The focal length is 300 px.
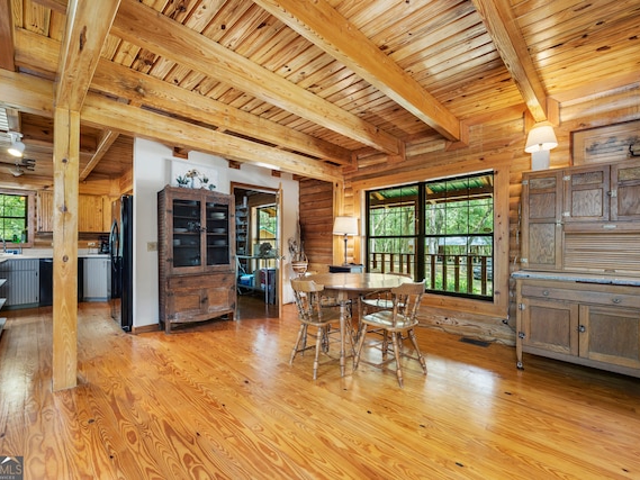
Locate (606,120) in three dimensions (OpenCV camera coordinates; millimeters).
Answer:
(2863, -1192, 3098)

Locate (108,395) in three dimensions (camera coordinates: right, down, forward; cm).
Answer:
(-165, 121, 230)

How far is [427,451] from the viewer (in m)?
1.75

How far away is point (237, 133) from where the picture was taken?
12.9ft

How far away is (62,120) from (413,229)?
426 centimetres

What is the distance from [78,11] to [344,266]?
402cm

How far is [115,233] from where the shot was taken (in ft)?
14.6

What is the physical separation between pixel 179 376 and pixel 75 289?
1.14 metres

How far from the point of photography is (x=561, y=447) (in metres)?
1.81

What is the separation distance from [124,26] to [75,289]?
6.63ft

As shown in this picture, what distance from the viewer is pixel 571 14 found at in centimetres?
214

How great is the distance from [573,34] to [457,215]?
7.37 feet

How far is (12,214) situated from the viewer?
18.6ft

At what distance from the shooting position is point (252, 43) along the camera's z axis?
7.76ft

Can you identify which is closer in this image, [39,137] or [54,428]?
[54,428]

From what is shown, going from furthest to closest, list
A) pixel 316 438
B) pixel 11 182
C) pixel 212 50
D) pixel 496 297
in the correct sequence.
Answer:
1. pixel 11 182
2. pixel 496 297
3. pixel 212 50
4. pixel 316 438

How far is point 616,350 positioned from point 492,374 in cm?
93

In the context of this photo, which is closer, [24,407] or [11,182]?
[24,407]

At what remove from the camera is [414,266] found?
4.63 metres

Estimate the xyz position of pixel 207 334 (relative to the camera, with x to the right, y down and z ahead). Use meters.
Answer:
(-1.47, 1.23, 3.88)

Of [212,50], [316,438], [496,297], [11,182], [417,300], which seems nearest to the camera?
[316,438]

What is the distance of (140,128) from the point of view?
306 cm

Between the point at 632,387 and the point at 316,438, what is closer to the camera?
the point at 316,438
